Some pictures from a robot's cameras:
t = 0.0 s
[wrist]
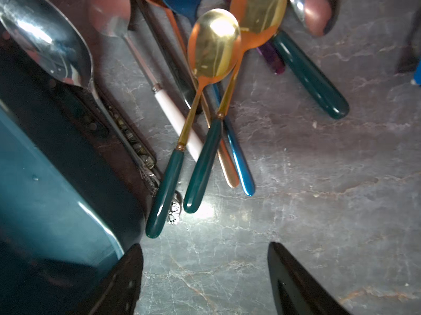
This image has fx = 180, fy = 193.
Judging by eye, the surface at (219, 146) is 0.166 m from the camera.
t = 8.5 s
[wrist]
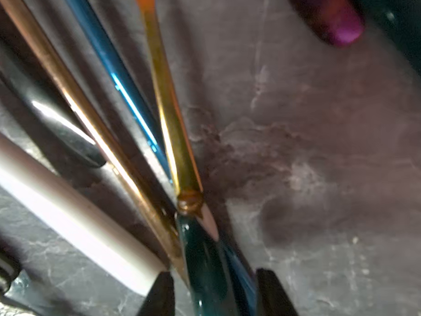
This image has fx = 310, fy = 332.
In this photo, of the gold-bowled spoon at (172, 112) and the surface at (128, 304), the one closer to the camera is the gold-bowled spoon at (172, 112).
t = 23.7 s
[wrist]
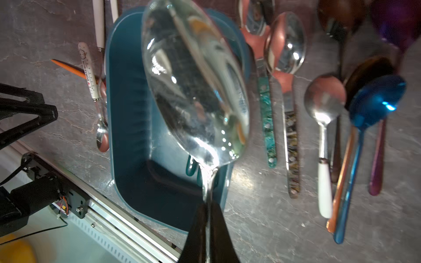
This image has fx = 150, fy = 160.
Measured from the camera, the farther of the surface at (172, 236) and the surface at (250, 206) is the surface at (172, 236).
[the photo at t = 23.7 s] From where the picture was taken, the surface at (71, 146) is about 0.327 m away.
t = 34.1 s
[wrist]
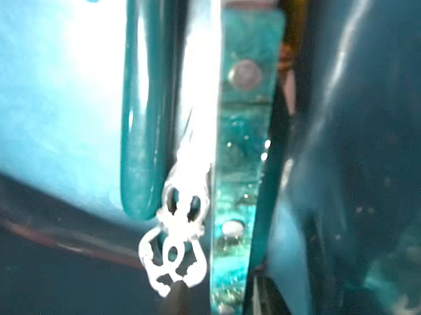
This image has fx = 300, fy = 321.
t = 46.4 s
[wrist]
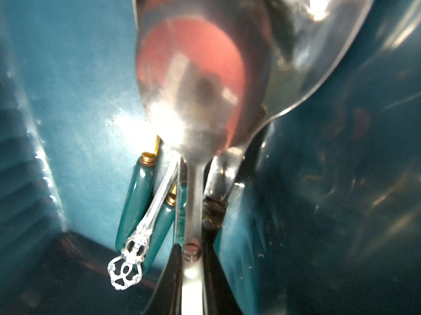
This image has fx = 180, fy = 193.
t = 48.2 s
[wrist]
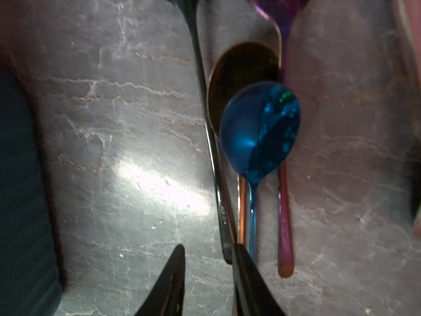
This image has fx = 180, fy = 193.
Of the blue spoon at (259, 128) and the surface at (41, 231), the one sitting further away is the surface at (41, 231).
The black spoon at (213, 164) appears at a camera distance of 0.118 m.
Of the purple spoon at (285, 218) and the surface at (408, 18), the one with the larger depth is the purple spoon at (285, 218).
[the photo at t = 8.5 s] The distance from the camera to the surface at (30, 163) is 0.091 m.
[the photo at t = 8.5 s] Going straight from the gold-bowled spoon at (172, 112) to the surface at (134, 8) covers 0.027 m.
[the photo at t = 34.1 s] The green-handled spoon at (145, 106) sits 0.080 m from the camera.
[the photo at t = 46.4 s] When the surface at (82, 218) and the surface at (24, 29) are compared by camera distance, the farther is the surface at (82, 218).
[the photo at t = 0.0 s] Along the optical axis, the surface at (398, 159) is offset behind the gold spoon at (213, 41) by 0.043 m.
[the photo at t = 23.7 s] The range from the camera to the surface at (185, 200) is 0.245 m.
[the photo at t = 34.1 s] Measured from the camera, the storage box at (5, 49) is 0.090 m away.
